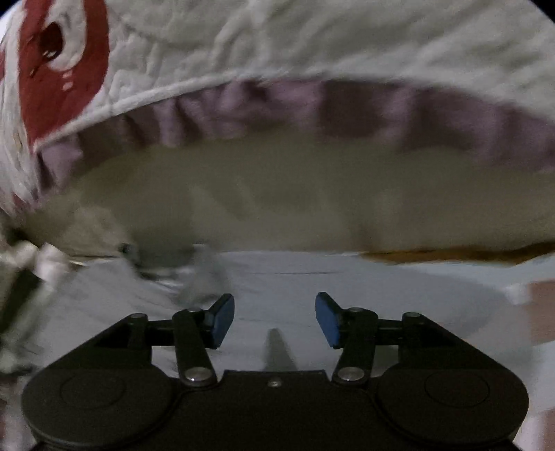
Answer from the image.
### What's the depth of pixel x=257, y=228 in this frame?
0.27 m

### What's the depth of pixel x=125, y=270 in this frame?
0.39 m

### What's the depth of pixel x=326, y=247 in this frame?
0.26 m

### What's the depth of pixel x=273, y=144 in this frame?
0.19 m

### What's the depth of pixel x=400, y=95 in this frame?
0.12 m

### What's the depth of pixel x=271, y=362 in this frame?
0.21 m

